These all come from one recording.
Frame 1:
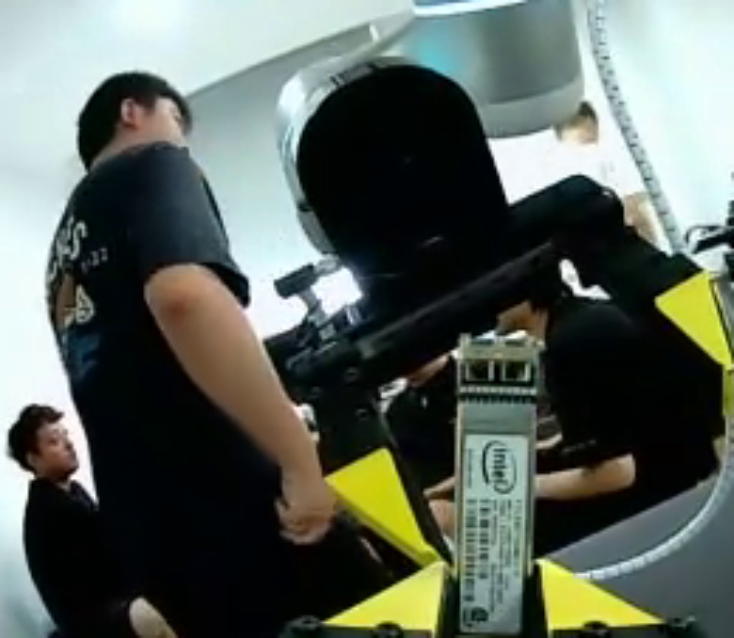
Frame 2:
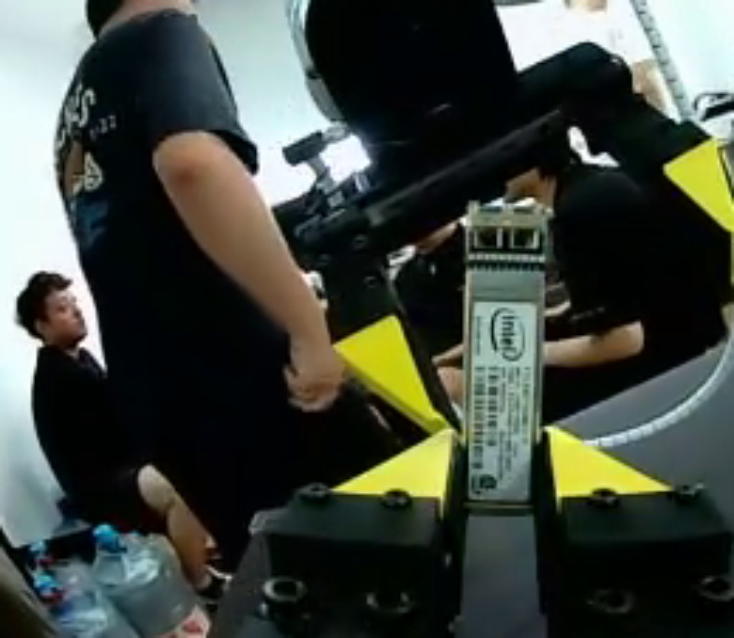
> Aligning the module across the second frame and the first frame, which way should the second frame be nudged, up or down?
down
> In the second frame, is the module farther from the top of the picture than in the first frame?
no
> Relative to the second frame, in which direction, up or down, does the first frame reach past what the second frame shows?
up
